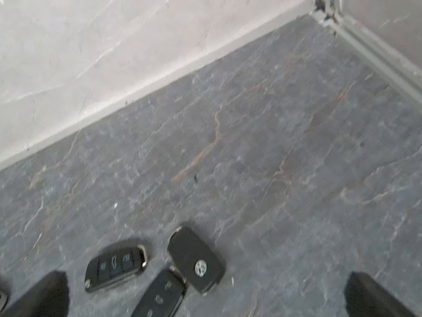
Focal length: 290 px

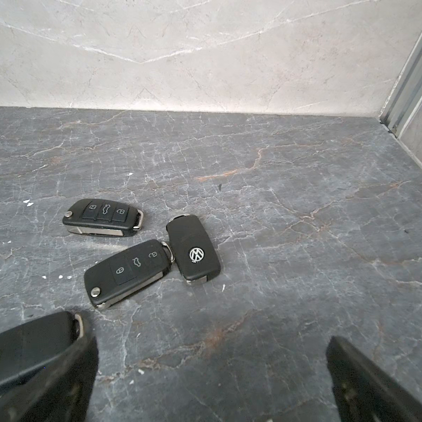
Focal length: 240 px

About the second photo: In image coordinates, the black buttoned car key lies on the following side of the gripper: left.
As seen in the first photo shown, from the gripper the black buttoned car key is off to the left.
